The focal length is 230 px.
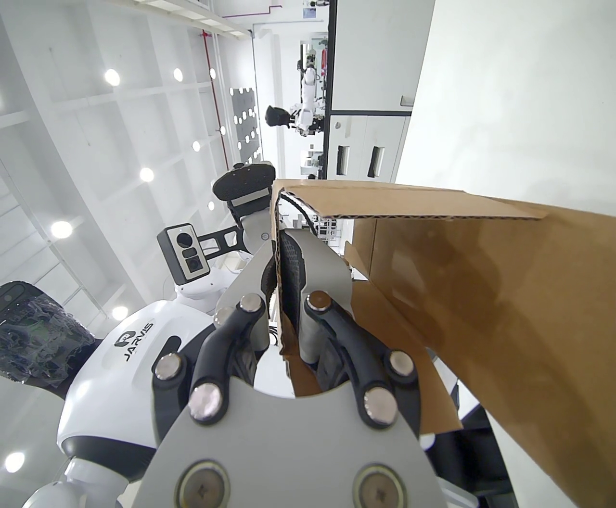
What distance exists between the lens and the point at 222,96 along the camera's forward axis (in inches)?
248.13

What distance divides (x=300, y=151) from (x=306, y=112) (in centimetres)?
580.4

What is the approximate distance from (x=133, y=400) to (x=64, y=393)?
0.745 ft

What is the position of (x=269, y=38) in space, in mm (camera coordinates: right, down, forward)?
(-719, -5579, 5840)

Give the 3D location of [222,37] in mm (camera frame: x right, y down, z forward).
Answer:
(-2010, -5731, 5929)

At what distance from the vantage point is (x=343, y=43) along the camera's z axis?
0.67 m

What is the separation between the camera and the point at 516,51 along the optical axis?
0.23m

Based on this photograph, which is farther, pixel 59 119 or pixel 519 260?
pixel 59 119

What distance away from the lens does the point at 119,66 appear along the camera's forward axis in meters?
3.55

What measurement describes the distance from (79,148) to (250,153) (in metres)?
4.83

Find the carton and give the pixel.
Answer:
(486, 284)

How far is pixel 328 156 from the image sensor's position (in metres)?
0.89

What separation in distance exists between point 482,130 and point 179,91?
21.127 feet

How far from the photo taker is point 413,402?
6.3 centimetres

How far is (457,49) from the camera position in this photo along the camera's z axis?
0.36m

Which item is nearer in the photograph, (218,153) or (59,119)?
(59,119)

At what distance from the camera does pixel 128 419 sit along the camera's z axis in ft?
1.01

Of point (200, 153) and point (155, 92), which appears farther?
point (200, 153)
